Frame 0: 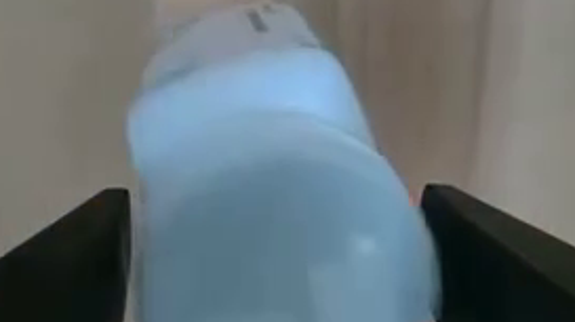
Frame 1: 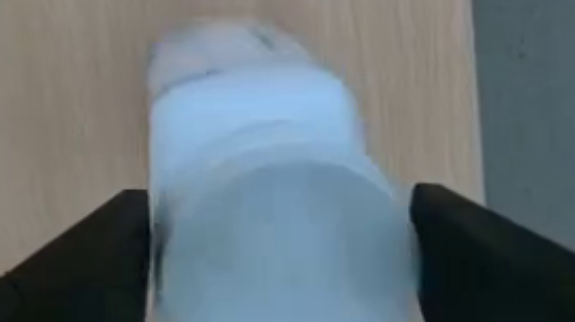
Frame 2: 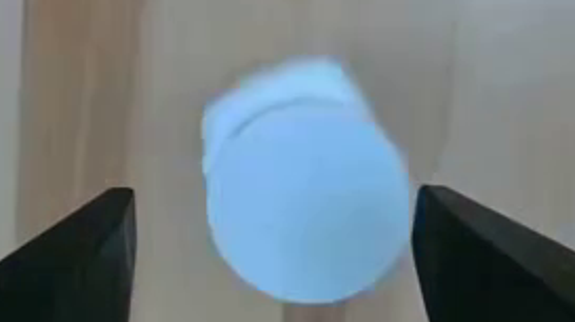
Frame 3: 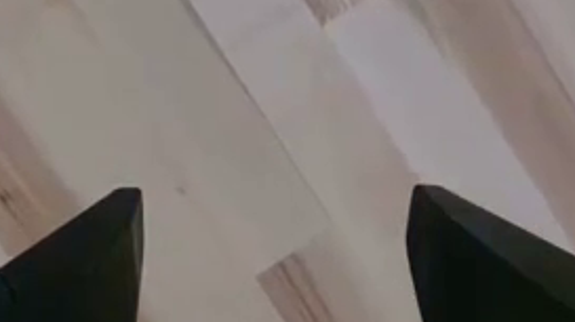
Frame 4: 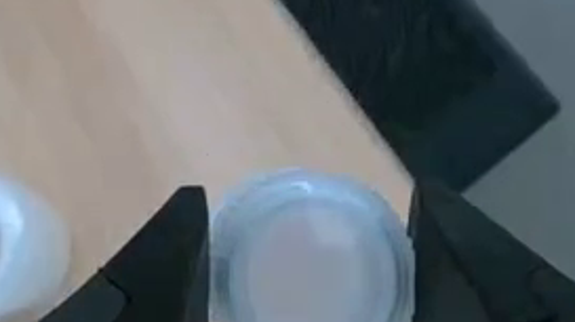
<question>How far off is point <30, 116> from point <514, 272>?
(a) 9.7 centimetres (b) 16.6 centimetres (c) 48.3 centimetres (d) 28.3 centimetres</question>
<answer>b</answer>
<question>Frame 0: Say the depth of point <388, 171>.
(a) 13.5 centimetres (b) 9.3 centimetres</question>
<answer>b</answer>
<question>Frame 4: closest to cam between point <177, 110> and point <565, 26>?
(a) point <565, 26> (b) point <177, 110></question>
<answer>b</answer>
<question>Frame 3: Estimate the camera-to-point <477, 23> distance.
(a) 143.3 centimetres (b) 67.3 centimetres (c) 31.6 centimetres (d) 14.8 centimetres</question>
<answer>c</answer>
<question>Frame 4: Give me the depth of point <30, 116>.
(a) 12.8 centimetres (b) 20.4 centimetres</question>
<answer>b</answer>
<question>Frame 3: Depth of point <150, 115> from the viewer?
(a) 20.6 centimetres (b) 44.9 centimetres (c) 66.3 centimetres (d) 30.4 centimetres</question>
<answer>d</answer>
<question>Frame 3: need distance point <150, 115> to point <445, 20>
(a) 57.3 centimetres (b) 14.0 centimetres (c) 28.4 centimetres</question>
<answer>b</answer>
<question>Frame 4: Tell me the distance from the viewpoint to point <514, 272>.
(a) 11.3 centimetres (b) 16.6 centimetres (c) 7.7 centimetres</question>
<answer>c</answer>
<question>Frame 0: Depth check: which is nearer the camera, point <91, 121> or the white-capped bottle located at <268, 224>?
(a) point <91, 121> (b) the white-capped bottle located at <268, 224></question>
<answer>b</answer>
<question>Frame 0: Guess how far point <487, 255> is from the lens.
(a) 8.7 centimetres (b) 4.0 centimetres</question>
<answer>a</answer>
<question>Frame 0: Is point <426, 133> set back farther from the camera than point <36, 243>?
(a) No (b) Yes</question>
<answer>b</answer>
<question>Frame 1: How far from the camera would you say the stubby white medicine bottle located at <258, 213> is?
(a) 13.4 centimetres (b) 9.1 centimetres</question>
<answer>b</answer>
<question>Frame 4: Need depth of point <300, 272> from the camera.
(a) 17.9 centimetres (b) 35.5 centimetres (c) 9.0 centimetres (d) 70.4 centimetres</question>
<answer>c</answer>
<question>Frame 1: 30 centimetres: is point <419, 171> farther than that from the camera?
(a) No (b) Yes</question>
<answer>a</answer>
